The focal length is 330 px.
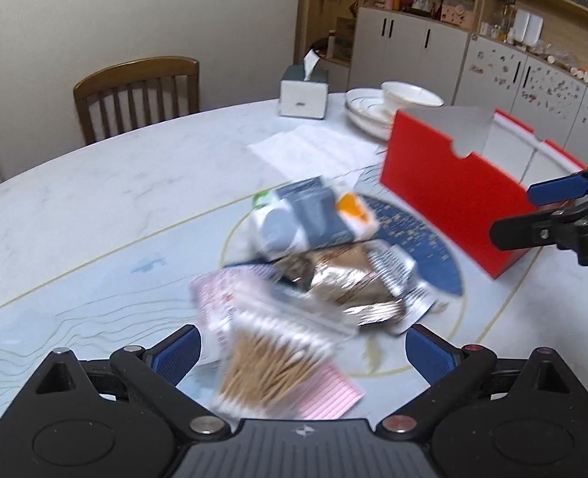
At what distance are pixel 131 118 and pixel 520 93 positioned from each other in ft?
6.721

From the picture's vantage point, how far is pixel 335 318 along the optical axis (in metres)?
0.191

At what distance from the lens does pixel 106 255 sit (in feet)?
0.995

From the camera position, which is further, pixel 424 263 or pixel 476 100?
pixel 476 100

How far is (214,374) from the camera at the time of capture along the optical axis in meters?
0.222

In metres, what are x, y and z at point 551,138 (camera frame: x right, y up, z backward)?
(1.507, 0.612, -1.424)

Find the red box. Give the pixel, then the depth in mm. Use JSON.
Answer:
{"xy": [452, 194], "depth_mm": 335}

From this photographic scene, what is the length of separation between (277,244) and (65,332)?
20.6cm

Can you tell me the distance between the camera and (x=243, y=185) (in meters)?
0.409

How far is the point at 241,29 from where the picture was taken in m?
1.094

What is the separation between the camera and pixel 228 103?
127.5cm

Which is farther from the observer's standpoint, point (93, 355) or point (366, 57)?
point (366, 57)

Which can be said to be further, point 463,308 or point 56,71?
point 56,71

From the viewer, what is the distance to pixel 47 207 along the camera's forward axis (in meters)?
0.356

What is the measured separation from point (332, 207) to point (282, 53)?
1.267 meters

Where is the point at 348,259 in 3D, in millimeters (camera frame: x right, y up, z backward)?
(43, -16, -259)

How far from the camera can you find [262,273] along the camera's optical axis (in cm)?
24.6

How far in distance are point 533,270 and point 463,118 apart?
26.3 cm
